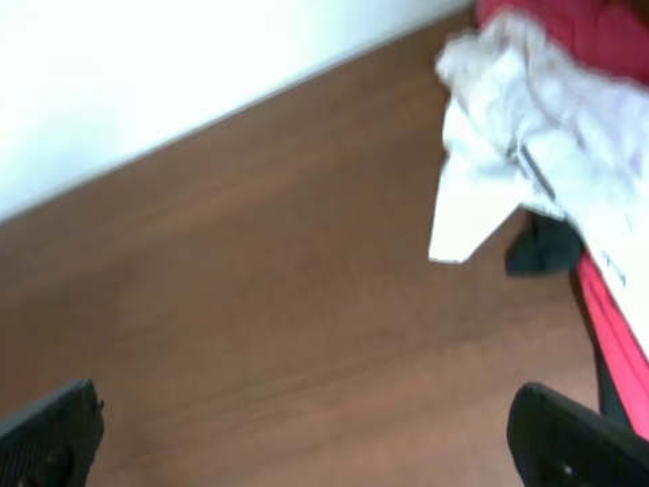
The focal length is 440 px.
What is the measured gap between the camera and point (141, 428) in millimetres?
536

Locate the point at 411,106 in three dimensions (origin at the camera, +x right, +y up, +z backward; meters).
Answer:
(0.117, 0.185, -0.595)

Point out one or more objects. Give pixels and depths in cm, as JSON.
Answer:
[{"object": "shirt", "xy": [579, 161], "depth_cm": 48.7}]

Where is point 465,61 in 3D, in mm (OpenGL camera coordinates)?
(179, 231, -563)

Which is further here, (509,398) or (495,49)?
(495,49)

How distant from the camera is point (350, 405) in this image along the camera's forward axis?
19.42 inches

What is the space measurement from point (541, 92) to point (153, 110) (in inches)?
19.73

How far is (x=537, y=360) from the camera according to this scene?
1.540 feet

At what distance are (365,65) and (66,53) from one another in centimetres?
38.5

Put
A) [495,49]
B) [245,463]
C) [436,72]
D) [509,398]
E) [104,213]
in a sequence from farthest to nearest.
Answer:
[104,213], [436,72], [495,49], [245,463], [509,398]

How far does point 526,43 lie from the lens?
1.792ft

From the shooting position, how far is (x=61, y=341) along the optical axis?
1.968 ft

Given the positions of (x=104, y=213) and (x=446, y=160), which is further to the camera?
(x=104, y=213)

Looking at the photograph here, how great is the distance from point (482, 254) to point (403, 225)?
3.82 inches

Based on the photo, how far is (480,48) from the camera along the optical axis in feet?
1.853

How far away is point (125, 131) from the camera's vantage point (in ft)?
2.029

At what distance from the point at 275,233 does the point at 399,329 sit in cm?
20.1

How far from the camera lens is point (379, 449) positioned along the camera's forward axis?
1.555 feet
